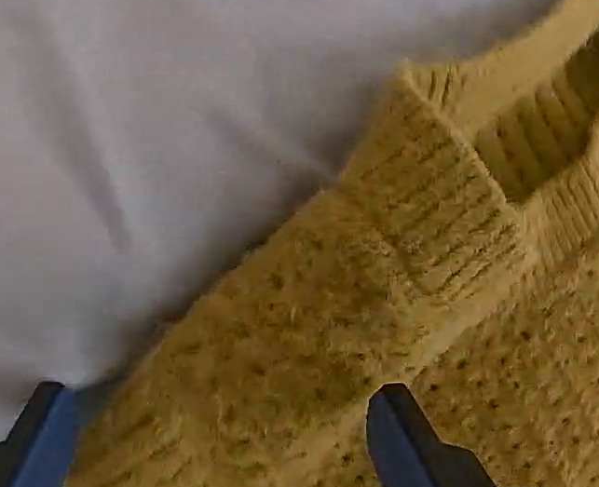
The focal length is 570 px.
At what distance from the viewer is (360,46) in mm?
176

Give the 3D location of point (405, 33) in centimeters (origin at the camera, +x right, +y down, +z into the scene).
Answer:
(3.7, -6.9, 18.0)

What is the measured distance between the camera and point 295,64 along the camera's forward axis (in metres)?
0.170

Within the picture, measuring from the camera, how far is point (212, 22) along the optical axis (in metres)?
0.161

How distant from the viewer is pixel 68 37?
0.143 meters

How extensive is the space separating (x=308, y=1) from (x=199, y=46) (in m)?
0.039

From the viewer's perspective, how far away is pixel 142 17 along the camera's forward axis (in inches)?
5.98

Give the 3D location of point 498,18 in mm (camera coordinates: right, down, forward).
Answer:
(76, -81, 191)

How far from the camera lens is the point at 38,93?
0.142m

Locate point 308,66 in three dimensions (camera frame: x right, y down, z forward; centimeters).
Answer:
(0.4, -5.4, 17.1)

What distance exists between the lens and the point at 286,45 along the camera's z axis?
0.553 ft

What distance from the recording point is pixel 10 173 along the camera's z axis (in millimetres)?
143

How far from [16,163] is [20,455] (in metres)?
0.088

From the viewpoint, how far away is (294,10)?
0.169m
